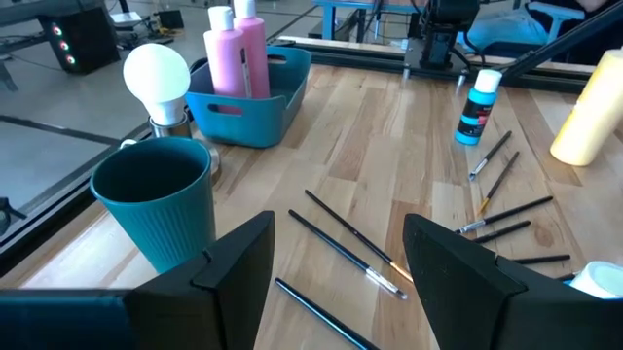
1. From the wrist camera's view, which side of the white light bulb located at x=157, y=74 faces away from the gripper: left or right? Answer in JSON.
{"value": "left"}
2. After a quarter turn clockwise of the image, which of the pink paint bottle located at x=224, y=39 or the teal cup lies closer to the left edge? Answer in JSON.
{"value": "the teal cup"}
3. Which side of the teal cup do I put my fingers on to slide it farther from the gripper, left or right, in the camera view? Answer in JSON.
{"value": "right"}
